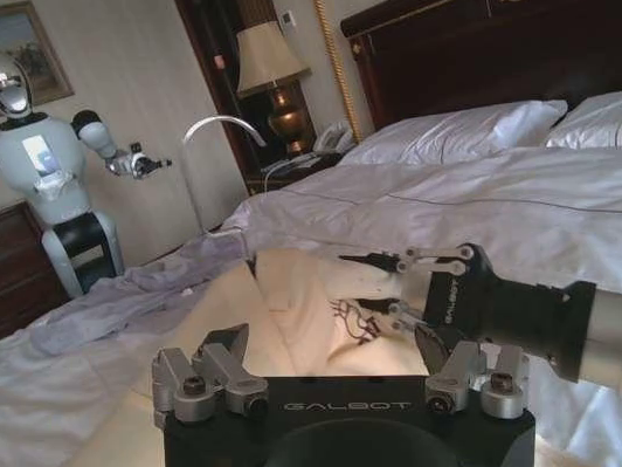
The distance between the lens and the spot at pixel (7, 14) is 2.85 m.
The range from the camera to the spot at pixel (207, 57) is 3.52 m.
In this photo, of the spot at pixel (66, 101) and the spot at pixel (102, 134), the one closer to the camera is the spot at pixel (102, 134).
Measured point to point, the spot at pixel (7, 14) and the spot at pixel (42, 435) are 3.03 m apart.
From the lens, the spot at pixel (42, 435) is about 0.81 m away.
